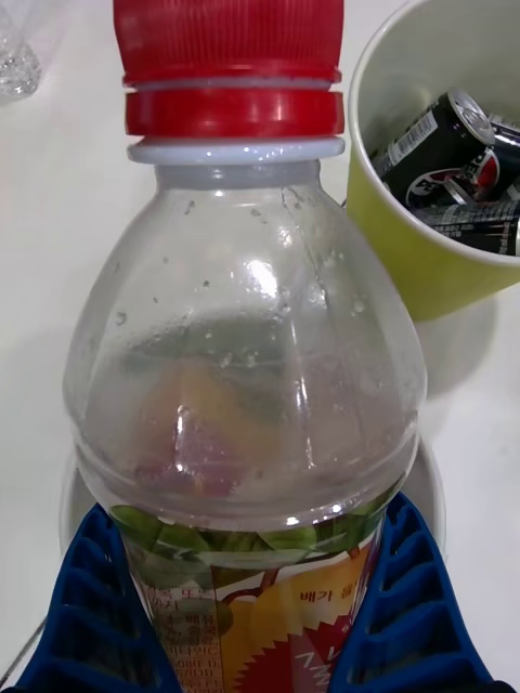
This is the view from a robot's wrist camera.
| depth to the point at 501,624 | 40.7 centimetres. |
| depth to the point at 87,207 | 50.5 centimetres. |
| depth to the point at 85,76 | 53.9 centimetres. |
